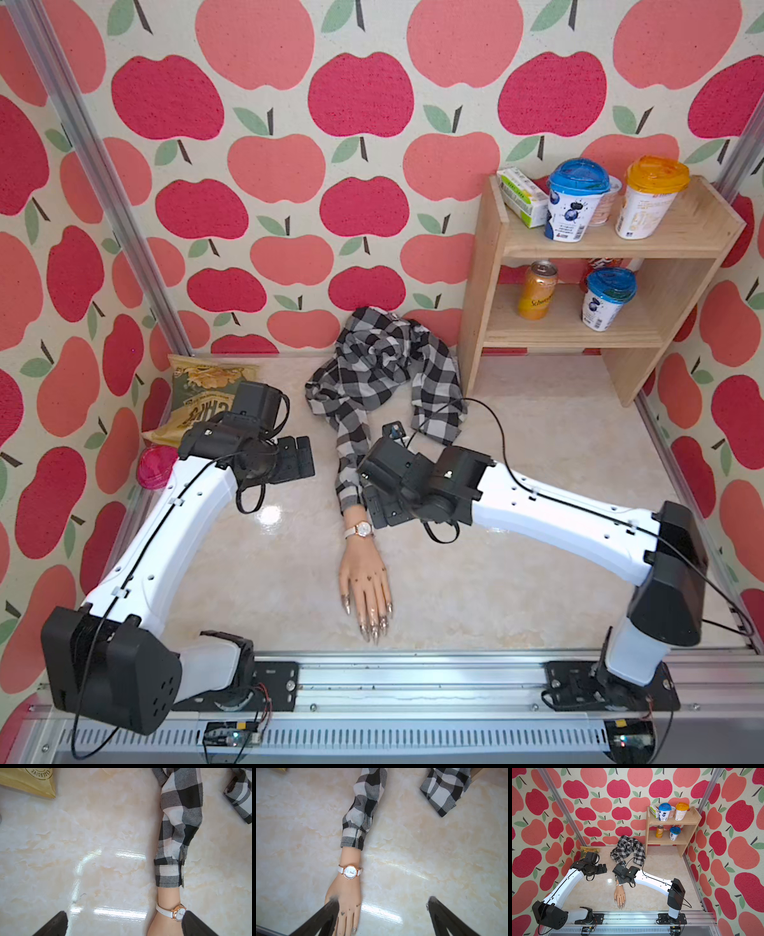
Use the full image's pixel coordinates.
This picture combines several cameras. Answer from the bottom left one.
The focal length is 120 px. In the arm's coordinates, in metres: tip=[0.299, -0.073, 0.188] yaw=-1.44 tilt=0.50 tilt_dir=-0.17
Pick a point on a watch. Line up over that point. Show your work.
Watch: at (178, 913)
Going straight down, the gripper lands at: (114, 873)
Gap right in the picture ~ 0.127 m
Gap up in the picture ~ -0.072 m
Picture right, in the arm's axes = (cos(yaw), sin(yaw)) = (cos(-1.44), sin(-1.44)) = (0.130, -0.991)
Picture up, in the arm's axes = (-sin(yaw), cos(yaw)) = (0.991, 0.130)
Move = gap right * picture right + gap up * picture up = 0.127 * (0.130, -0.991) + (-0.072) * (0.991, 0.130) = (-0.055, -0.135) m
New position = tip + move = (0.299, -0.073) + (-0.055, -0.135) = (0.244, -0.208) m
Length of the move = sqrt((-0.055)**2 + (-0.135)**2) = 0.146 m
Lined up before moving (within 0.02 m)? 0.146 >= 0.02, so no
